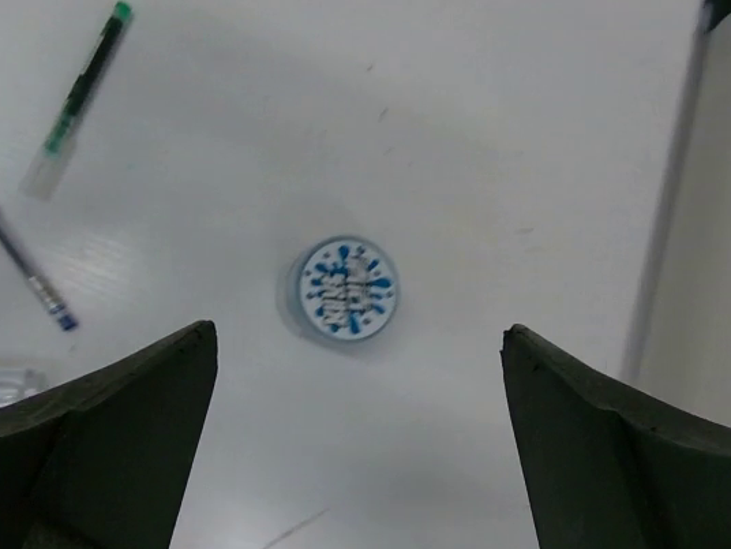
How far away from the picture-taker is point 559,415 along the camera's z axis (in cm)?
10.0

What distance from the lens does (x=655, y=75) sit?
499 millimetres

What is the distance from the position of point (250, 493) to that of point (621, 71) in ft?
1.560

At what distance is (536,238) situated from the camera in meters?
0.440

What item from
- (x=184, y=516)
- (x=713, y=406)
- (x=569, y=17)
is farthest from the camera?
(x=569, y=17)

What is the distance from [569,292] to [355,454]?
22.0 centimetres

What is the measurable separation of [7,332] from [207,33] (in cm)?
23.4

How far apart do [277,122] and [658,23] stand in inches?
15.52

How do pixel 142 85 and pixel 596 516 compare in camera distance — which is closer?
pixel 596 516

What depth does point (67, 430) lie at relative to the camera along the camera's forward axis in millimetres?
80

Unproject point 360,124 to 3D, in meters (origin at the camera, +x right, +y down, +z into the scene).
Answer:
(-0.003, -0.112, 0.402)

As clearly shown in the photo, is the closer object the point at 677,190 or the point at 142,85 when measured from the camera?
the point at 142,85

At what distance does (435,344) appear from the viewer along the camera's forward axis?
1.322 feet

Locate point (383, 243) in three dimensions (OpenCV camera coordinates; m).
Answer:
(0.014, -0.023, 0.399)

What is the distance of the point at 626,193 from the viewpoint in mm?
473

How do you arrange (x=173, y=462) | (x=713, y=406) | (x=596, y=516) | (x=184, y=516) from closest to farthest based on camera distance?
(x=596, y=516) < (x=173, y=462) < (x=184, y=516) < (x=713, y=406)

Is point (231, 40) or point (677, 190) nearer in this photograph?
point (231, 40)

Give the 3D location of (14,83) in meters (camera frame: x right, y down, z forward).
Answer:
(-0.220, -0.119, 0.335)

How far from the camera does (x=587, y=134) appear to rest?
46.7 cm

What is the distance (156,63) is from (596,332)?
0.398 m

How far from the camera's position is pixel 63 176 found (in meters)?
0.338

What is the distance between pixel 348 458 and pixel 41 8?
35.9cm

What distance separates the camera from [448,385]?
403 millimetres
